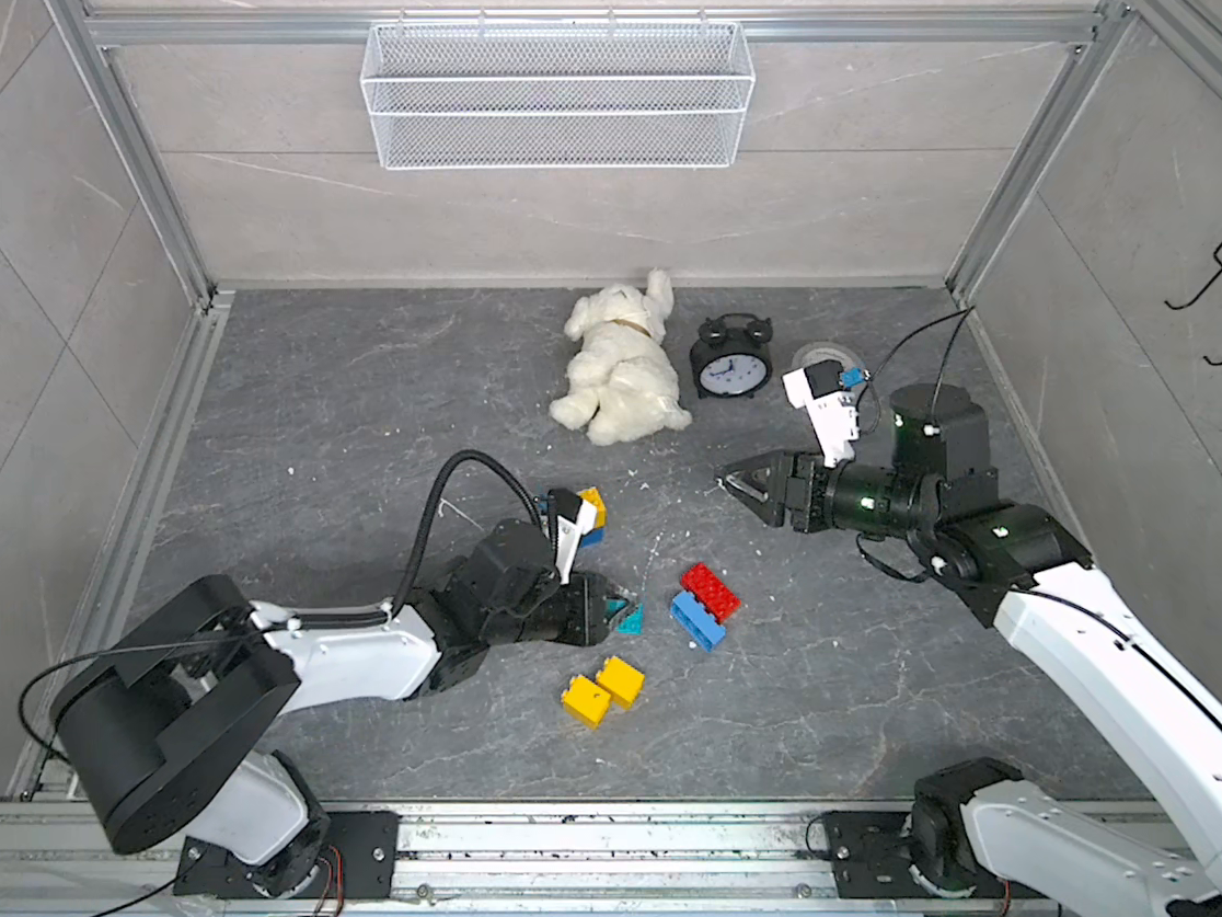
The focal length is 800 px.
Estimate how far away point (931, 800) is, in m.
0.674
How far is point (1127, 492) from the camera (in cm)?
95.7
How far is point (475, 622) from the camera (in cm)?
68.4
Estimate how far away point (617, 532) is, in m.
0.972
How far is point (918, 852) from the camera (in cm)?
71.9
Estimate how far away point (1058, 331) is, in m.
1.065
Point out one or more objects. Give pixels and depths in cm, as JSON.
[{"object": "yellow lego brick", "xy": [589, 701], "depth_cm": 81.8}, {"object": "yellow lego brick", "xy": [624, 684], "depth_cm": 83.1}]
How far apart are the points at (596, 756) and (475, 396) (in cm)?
47.9
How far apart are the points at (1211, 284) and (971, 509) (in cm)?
45.6
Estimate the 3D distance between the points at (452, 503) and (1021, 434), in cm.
79.8
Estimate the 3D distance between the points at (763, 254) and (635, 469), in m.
0.430
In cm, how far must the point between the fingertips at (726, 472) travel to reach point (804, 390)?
11.2
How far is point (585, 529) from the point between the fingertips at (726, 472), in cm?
15.3
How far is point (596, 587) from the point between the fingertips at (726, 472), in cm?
16.5
